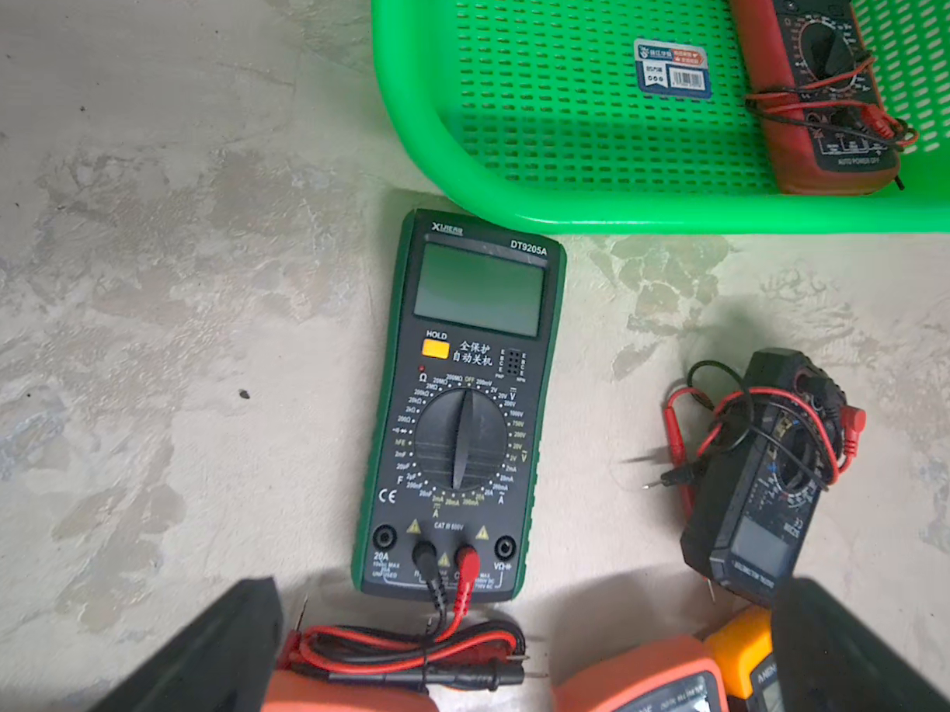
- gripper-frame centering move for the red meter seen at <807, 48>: right by 17.1 centimetres, then up by 7.8 centimetres
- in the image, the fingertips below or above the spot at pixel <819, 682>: above
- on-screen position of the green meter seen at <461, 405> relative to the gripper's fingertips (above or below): above
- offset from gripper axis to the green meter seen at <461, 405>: left by 3.4 centimetres, then down by 6.0 centimetres
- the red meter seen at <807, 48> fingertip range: 35.2 centimetres
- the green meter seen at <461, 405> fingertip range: 15.3 centimetres
